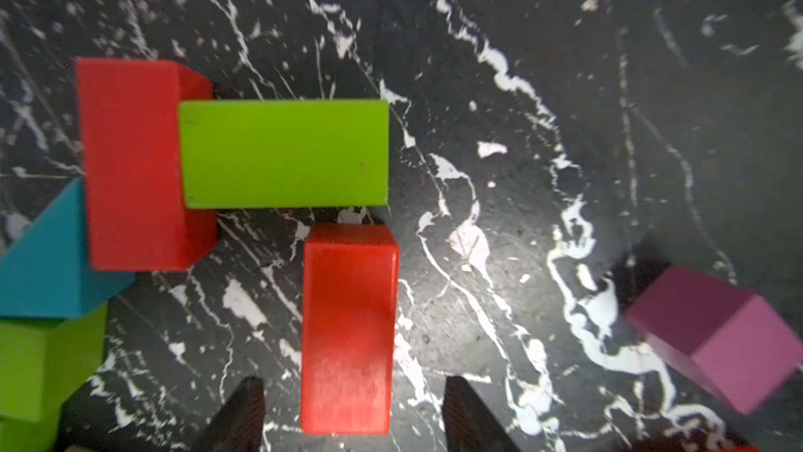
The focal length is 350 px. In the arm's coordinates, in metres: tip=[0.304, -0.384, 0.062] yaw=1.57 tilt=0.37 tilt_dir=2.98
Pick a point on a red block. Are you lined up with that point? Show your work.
Red block: at (351, 253)
Spot straight below the gripper: (353, 367)
Offset right in the image ≈ 0.000 m
Offset up in the image ≈ 0.034 m
Image right, in the arm's axes = (cos(yaw), sin(yaw)) = (cos(1.57), sin(1.57)) = (0.001, 1.000)
Image up, in the arm's axes = (-sin(yaw), cos(yaw)) = (-1.000, 0.001)
Move = offset right × image right + offset up × image up = 0.000 × (0.001, 1.000) + 0.034 × (-1.000, 0.001) = (-0.034, 0.000) m
Target = tip + move = (0.304, -0.384) + (-0.034, 0.000) = (0.270, -0.384) m
Length of the move = √((-0.034)² + 0.000²) = 0.034 m
Lined up (within 0.02 m)? 0.034 ≥ 0.02, so no
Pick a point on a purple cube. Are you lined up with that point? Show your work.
Purple cube: at (714, 330)
Spot straight below the gripper: (353, 367)
Offset right in the image ≈ 0.119 m
Offset up in the image ≈ 0.006 m
Image right, in the arm's axes = (cos(yaw), sin(yaw)) = (cos(1.57), sin(1.57)) = (0.001, 1.000)
Image up, in the arm's axes = (-sin(yaw), cos(yaw)) = (-1.000, 0.001)
Move = offset right × image right + offset up × image up = 0.119 × (0.001, 1.000) + 0.006 × (-1.000, 0.001) = (-0.006, 0.119) m
Target = tip + move = (0.304, -0.384) + (-0.006, 0.119) = (0.298, -0.265) m
Length of the move = √((-0.006)² + 0.119²) = 0.119 m
Lined up (within 0.02 m)? 0.119 ≥ 0.02, so no
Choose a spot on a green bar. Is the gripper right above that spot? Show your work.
Green bar: at (274, 153)
Spot straight below the gripper: (353, 367)
Offset right in the image ≈ -0.022 m
Offset up in the image ≈ 0.062 m
Image right, in the arm's axes = (cos(yaw), sin(yaw)) = (cos(1.57), sin(1.57)) = (0.001, 1.000)
Image up, in the arm's axes = (-sin(yaw), cos(yaw)) = (-1.000, 0.001)
Move = offset right × image right + offset up × image up = -0.022 × (0.001, 1.000) + 0.062 × (-1.000, 0.001) = (-0.062, -0.022) m
Target = tip + move = (0.304, -0.384) + (-0.062, -0.022) = (0.242, -0.406) m
Length of the move = √((-0.062)² + (-0.022)²) = 0.066 m
Lined up (within 0.02 m)? 0.066 ≥ 0.02, so no
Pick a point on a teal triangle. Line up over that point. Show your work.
Teal triangle: at (41, 282)
Spot straight below the gripper: (353, 367)
Offset right in the image ≈ -0.091 m
Offset up in the image ≈ 0.027 m
Image right, in the arm's axes = (cos(yaw), sin(yaw)) = (cos(1.57), sin(1.57)) = (0.001, 1.000)
Image up, in the arm's axes = (-sin(yaw), cos(yaw)) = (-1.000, 0.001)
Move = offset right × image right + offset up × image up = -0.091 × (0.001, 1.000) + 0.027 × (-1.000, 0.001) = (-0.027, -0.091) m
Target = tip + move = (0.304, -0.384) + (-0.027, -0.091) = (0.277, -0.475) m
Length of the move = √((-0.027)² + (-0.091)²) = 0.095 m
Lined up to begin with (within 0.02 m)? 0.095 ≥ 0.02, so no
